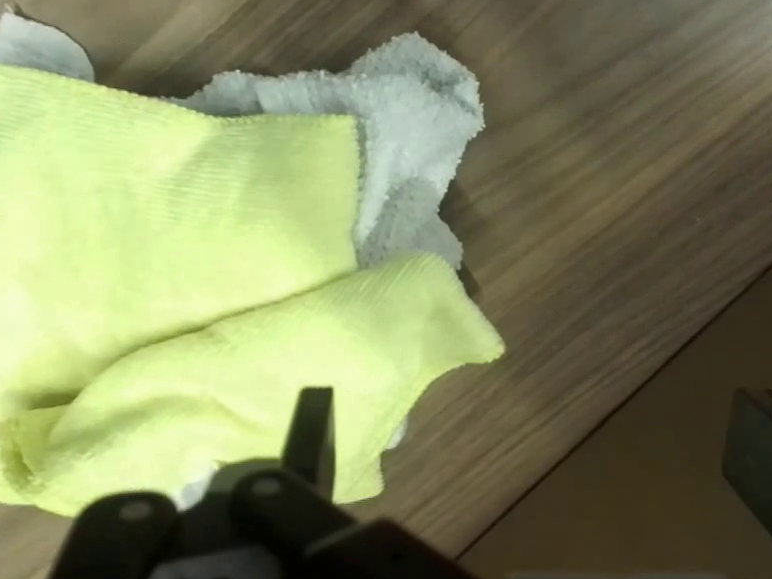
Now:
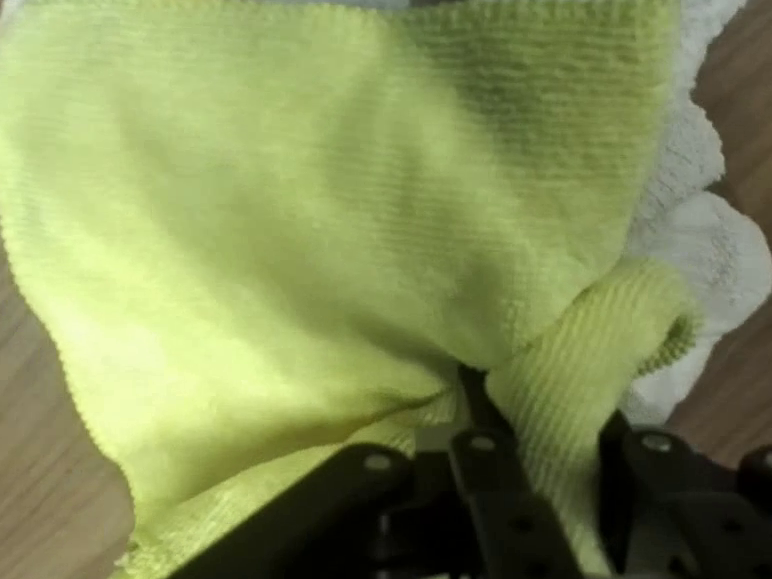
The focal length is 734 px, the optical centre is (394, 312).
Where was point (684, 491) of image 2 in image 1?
on the gripper
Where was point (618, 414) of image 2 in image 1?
on the gripper
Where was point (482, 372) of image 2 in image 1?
moved
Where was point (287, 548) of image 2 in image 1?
on the gripper
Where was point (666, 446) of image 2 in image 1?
on the gripper
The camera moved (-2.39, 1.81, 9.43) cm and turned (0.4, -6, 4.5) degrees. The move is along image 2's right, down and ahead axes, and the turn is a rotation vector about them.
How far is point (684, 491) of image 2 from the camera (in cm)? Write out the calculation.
Same point in image 1: it moves with the camera, so can't triangulate
Depth by eye ≈ 10.8 cm
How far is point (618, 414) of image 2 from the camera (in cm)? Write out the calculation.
Same point in image 1: it moves with the camera, so can't triangulate
Depth by eye ≈ 14.0 cm
